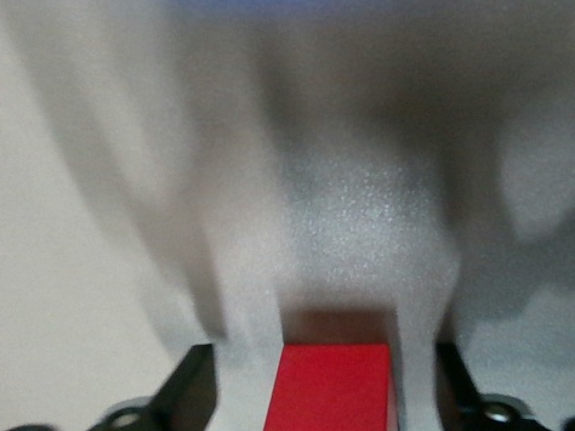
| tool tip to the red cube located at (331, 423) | 1.3 inches |
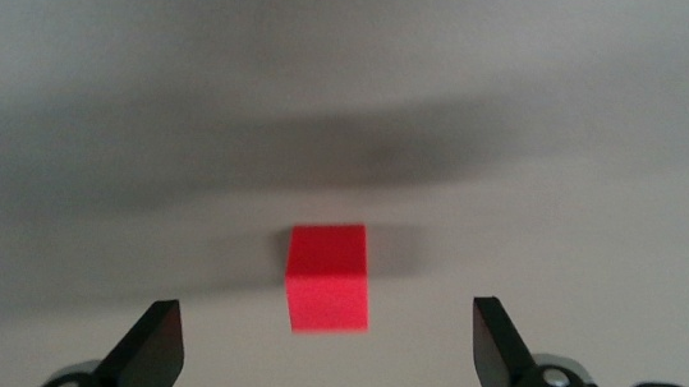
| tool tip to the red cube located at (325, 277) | 1.9 inches |
